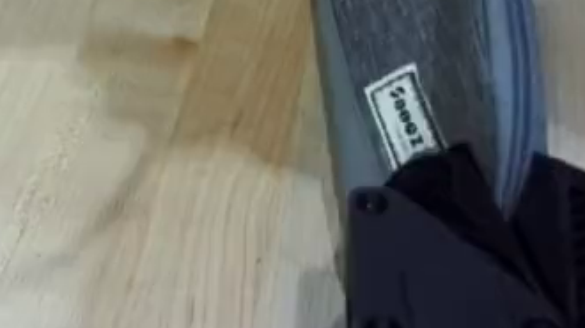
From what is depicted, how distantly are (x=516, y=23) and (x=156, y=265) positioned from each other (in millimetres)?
145

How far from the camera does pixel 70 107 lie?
0.842 ft

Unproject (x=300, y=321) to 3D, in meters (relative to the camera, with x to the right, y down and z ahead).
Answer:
(0.003, 0.054, 0.229)

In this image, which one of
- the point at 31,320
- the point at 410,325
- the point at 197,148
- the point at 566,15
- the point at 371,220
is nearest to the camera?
the point at 410,325

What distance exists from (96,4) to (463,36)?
0.166 m

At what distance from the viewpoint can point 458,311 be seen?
12.4cm

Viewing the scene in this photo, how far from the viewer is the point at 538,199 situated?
6.46 inches

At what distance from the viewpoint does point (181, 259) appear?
0.771 ft

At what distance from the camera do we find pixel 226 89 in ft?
0.876

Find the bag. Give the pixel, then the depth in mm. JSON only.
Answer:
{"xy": [419, 22], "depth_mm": 210}

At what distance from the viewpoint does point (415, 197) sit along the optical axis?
0.170 metres

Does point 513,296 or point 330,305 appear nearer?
point 513,296

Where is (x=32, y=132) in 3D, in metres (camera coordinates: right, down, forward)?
(-0.098, -0.012, 0.251)

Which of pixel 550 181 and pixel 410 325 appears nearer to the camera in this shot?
pixel 410 325

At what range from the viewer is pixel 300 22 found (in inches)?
11.24

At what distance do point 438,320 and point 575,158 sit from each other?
176 mm

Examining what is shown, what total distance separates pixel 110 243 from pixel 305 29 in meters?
0.122

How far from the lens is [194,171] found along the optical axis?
25.0 cm
